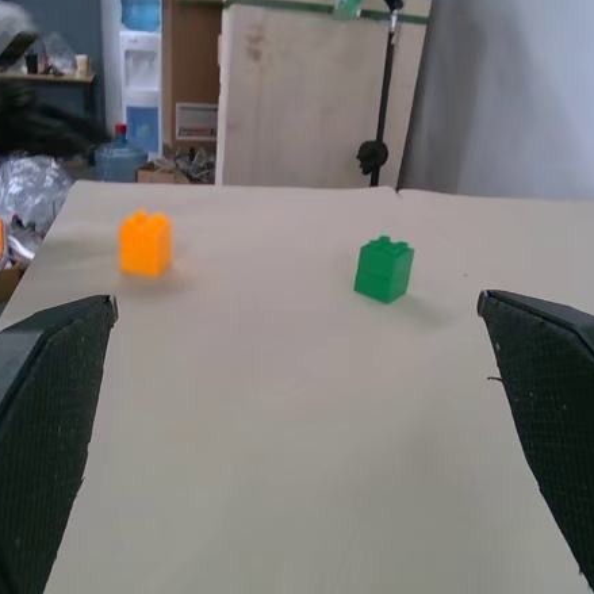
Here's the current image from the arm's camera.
To avoid crossing, the arm entering from the image's left edge should take which object, the orange-yellow cube seen at (144, 236) or the green cube seen at (384, 259)?
The orange-yellow cube.
Where would the orange-yellow cube seen at (144, 236) land, bottom or top, once the image is given a quarter-turn counterclockwise?
Bottom.
